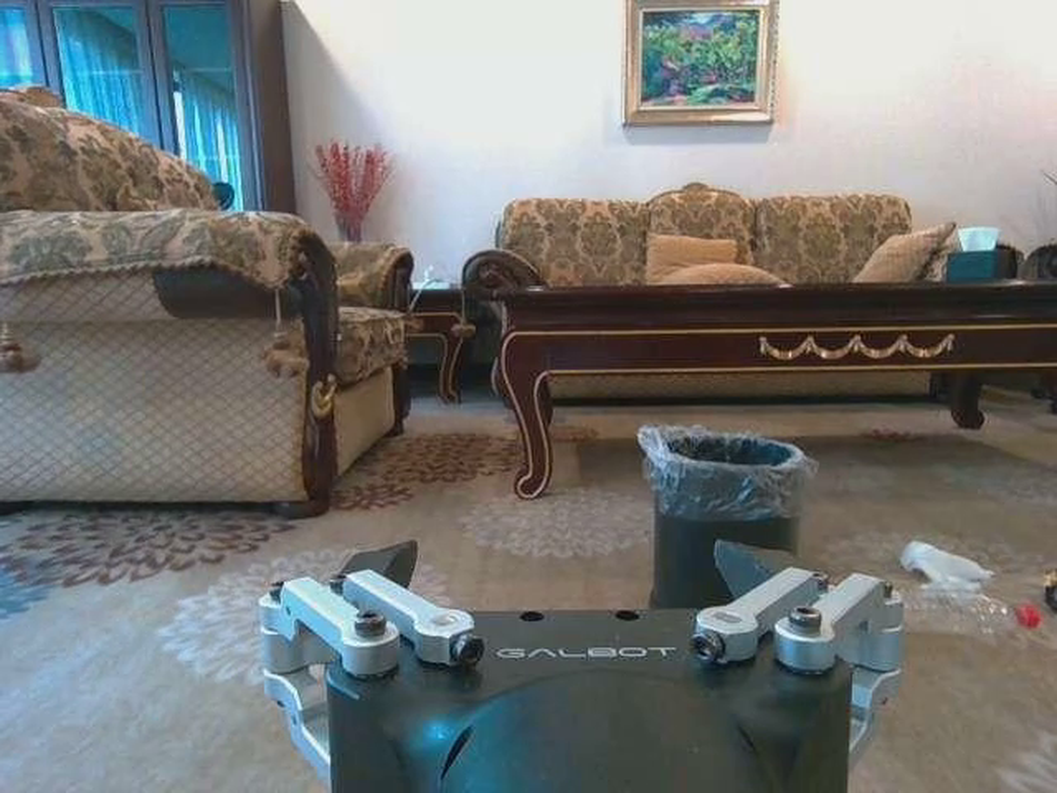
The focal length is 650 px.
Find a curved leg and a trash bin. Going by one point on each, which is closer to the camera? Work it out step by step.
Curved leg: pixel (966, 387), depth ~ 224.5 cm
Trash bin: pixel (720, 486), depth ~ 90.3 cm
Depths: 90.3 < 224.5
Closer to the camera: trash bin
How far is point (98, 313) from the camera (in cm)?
129.0
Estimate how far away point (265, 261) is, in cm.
122.8
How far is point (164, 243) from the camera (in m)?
1.221
